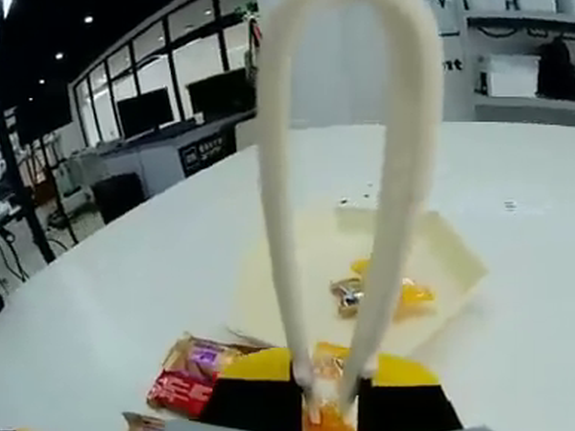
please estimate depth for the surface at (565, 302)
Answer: 17.5 cm
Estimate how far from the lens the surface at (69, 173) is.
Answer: 386.6 cm
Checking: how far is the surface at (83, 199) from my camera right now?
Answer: 371.7 cm
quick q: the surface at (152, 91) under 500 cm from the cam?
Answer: Yep
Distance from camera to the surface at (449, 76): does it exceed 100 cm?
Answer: Yep
